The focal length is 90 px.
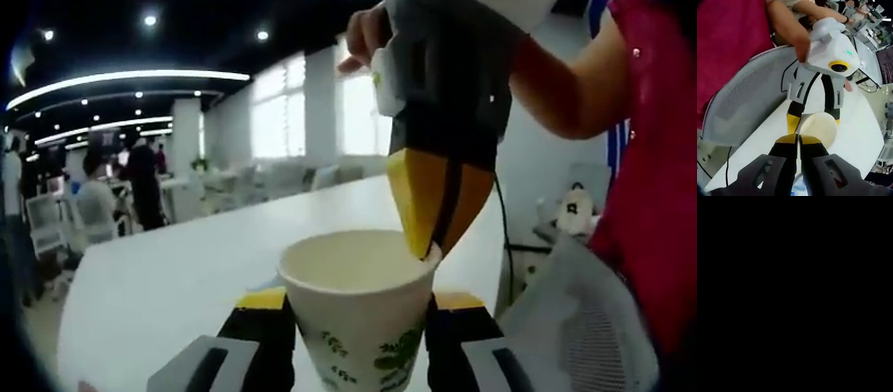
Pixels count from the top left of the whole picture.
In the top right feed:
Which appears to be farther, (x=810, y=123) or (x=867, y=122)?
(x=867, y=122)

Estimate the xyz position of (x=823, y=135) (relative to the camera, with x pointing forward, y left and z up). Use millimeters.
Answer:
(129, -47, -63)

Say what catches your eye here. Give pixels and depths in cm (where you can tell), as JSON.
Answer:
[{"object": "cup", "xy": [822, 129], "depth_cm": 13.1}, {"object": "grey mesh-backed chair", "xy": [747, 98]}]

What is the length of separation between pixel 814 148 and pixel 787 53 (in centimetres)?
24.1

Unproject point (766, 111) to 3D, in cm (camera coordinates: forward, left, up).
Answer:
(34.3, 12.0, -5.7)

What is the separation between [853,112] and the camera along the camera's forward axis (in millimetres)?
431

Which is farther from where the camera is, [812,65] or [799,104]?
[799,104]

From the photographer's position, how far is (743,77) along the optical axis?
193mm

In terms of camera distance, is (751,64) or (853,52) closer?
(853,52)

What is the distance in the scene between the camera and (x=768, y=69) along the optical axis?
0.235 meters

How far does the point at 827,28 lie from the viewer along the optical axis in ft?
0.233

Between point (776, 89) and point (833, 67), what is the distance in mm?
251

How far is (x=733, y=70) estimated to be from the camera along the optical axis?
0.151 meters

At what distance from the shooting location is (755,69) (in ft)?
0.672

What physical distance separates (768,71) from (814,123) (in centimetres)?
19.6

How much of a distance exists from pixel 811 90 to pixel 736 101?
0.314 meters

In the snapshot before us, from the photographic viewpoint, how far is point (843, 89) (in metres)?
0.145

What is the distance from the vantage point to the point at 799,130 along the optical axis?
0.129 meters
